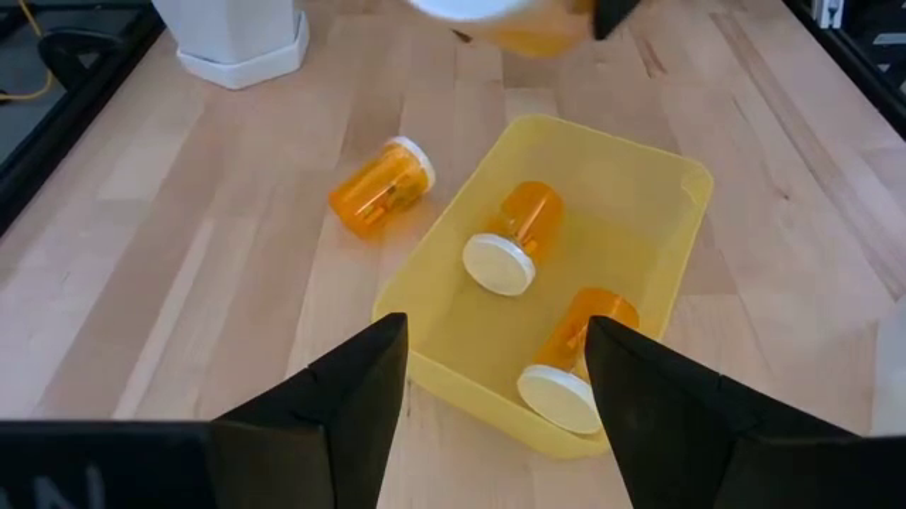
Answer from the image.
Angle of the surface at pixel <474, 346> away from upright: 90 deg
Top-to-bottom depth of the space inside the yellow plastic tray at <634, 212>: 0.064 meters
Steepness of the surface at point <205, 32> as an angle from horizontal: 88 deg
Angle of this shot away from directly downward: 37 deg
